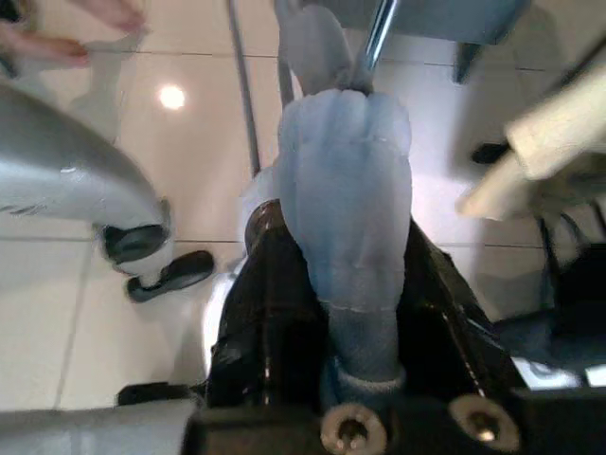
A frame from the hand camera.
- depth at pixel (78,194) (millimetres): 334
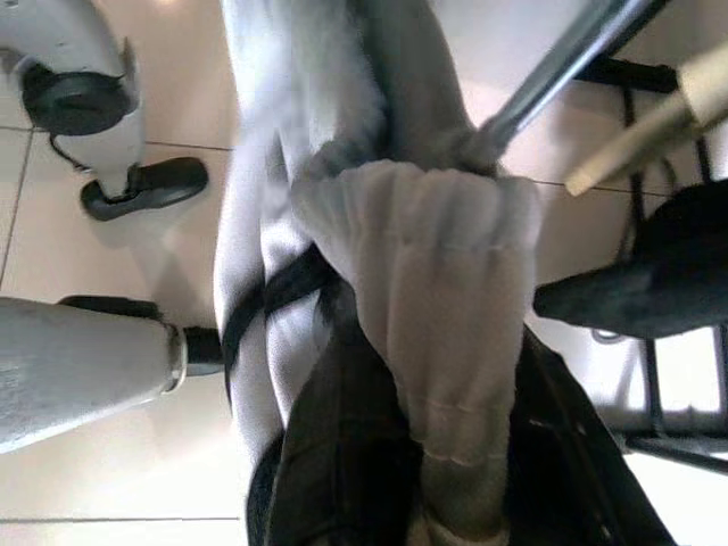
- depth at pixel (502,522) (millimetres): 58
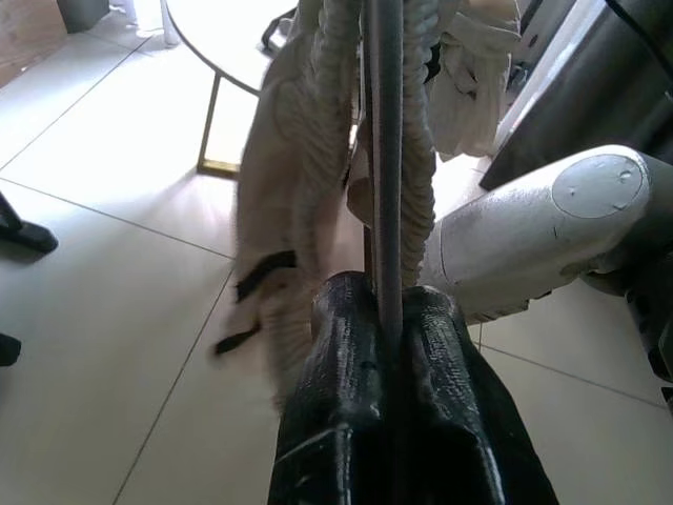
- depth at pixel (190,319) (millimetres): 878
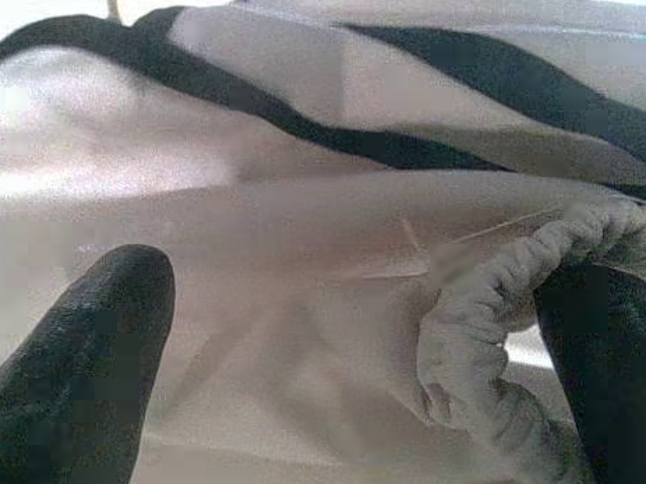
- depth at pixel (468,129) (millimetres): 115
